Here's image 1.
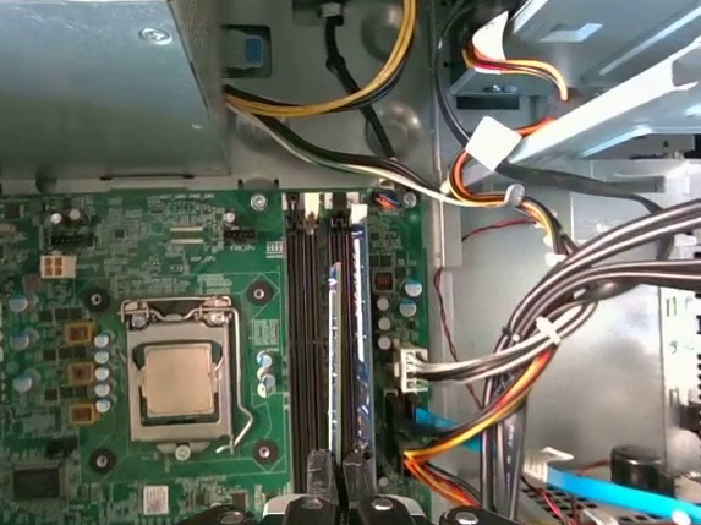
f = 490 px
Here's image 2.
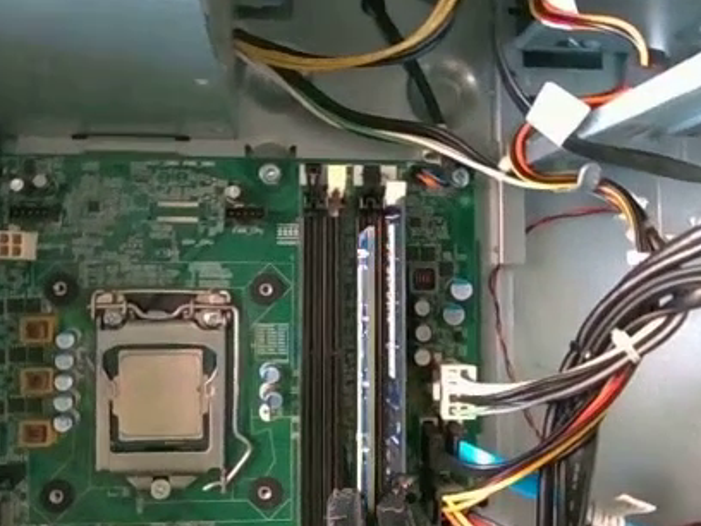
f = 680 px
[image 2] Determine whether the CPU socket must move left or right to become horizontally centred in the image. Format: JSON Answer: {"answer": "right"}
